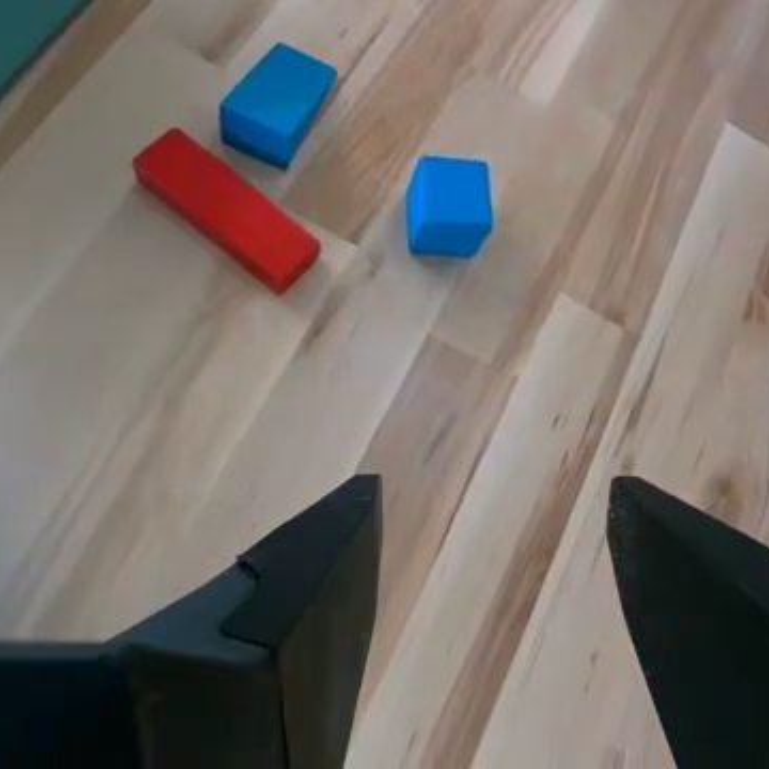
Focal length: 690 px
Jaw opening for the red bar block @ 186,174? A rough figure will do. 3 cm, roughly.
Guess how far the red bar block @ 186,174 is from the lens. A rough figure will do. About 27 cm from the camera.
With the gripper opened to 1.7 cm, will the small blue block @ 272,105 fit between the fingers? (Y/N) N
Give me a length estimate for the red bar block @ 186,174. A rough figure will do. I'd guess 8 cm.
